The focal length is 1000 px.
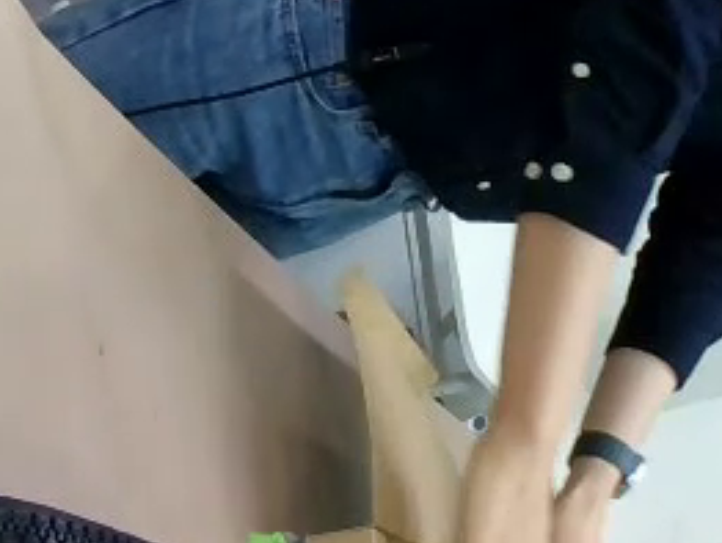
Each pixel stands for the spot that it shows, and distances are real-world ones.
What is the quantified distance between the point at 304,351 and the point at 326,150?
0.179 metres

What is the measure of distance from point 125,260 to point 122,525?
0.533 feet

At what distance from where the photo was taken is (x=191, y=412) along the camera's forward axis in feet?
2.057

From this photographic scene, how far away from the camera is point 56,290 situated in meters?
0.526

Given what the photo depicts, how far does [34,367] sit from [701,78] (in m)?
0.476

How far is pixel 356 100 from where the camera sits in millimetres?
839

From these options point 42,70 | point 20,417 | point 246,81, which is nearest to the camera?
point 20,417

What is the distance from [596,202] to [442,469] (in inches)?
10.70

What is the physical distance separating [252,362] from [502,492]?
0.678 ft

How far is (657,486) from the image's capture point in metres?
2.350

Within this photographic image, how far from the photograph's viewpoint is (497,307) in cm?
154.3

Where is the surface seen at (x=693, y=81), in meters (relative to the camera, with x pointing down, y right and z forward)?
(-0.133, 0.229, 0.658)

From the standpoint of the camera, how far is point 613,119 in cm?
65.6

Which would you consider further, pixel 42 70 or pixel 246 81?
pixel 246 81

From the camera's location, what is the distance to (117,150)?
0.622 meters

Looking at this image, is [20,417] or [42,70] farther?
[42,70]

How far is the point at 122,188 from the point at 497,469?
0.991 ft

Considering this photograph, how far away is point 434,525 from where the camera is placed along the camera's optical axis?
0.740m

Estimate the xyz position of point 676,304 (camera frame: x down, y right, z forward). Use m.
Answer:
(0.033, 0.298, 0.915)

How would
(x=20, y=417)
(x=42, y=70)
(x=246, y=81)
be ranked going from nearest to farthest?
(x=20, y=417)
(x=42, y=70)
(x=246, y=81)

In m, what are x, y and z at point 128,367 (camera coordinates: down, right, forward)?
(0.056, -0.136, 0.571)

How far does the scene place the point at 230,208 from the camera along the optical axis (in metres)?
0.943
